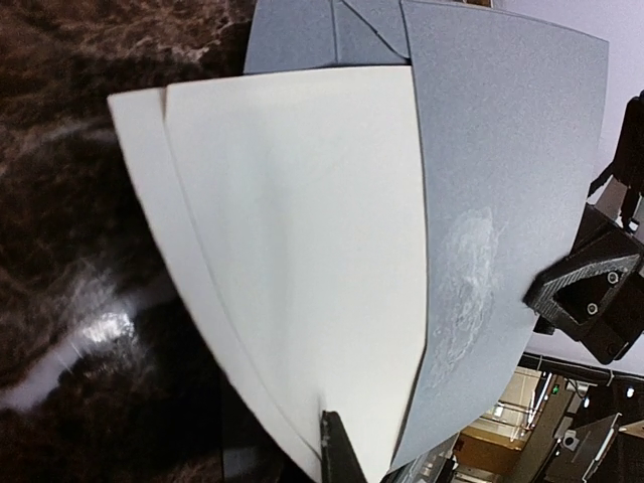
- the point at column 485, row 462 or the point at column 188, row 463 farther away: point at column 485, row 462
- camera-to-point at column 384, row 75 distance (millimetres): 73
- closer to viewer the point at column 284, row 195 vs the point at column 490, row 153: point at column 284, row 195
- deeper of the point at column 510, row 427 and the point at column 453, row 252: point at column 510, row 427
